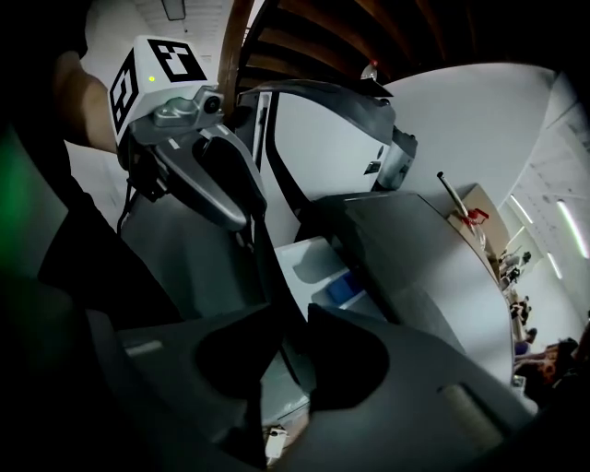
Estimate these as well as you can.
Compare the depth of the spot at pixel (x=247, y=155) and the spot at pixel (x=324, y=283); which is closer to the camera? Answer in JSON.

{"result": "spot at pixel (x=247, y=155)"}

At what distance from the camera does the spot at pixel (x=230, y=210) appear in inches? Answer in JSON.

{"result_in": 4.4}

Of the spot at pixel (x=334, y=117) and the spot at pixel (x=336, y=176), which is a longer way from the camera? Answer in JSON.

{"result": "spot at pixel (x=336, y=176)"}

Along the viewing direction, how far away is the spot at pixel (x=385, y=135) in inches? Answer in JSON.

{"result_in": 15.0}

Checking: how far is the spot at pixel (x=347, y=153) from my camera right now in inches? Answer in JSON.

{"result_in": 13.9}

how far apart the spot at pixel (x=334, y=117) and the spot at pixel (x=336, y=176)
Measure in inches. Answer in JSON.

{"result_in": 6.6}

